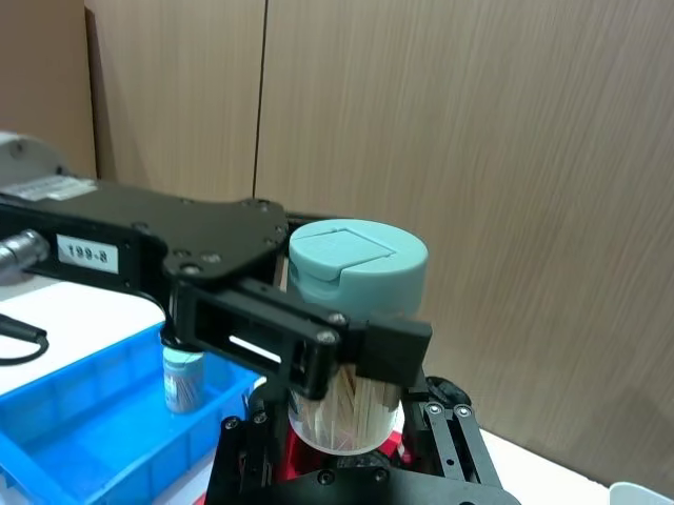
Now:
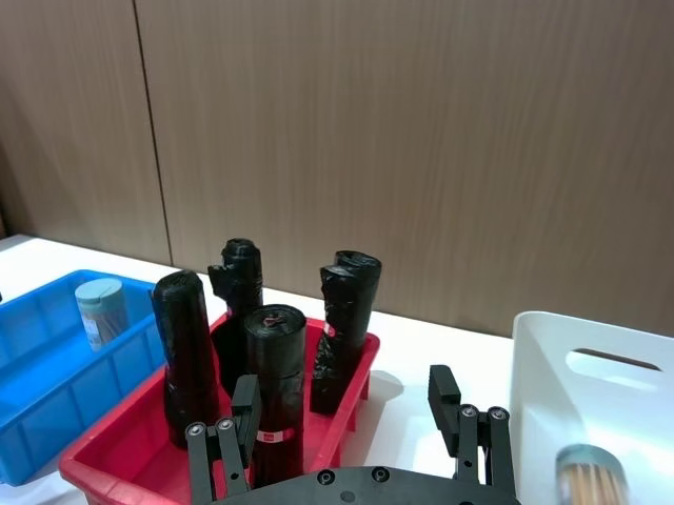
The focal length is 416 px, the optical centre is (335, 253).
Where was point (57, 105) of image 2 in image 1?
[170, 152]
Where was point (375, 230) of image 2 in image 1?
[456, 333]
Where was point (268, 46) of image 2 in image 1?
[379, 139]
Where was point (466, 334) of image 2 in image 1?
[536, 459]
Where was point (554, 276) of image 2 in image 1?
[650, 426]
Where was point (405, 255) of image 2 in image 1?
[484, 363]
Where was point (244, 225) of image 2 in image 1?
hidden
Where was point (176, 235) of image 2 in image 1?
hidden
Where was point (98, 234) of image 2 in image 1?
hidden
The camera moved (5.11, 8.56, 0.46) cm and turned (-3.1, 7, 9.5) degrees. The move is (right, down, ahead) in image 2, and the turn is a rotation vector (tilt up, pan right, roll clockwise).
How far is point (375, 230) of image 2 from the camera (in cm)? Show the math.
Same point in image 1: (456, 333)
Lens distortion: small
With the camera's turn undone = (456, 333) rotated by (3.1, -7, -9.5) degrees = (411, 292)
Parallax in y = 292 - 230 = 62 px
Pixels from centre = 292 - 253 = 39 px
Depth = (focal length · move down - pixels from centre · move ahead) / parallax = (416 · 8.56 - 39 · 0.46) / 62 = (3560.96 - 17.94) / 62 = 3543.02 / 62 = 57.1 cm
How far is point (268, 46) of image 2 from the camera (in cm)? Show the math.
Same point in image 1: (379, 139)
Lens distortion: small
With the camera's turn undone = (379, 139) rotated by (3.1, -7, -9.5) degrees = (307, 113)
Parallax in y = 113 - 46 = 67 px
Pixels from centre = 113 - 253 = -140 px
Depth = (focal length · move down - pixels from centre · move ahead) / parallax = (416 · 8.56 - (-140) · 0.46) / 67 = (3560.96 - (-64.4)) / 67 = 3625.36 / 67 = 54.1 cm
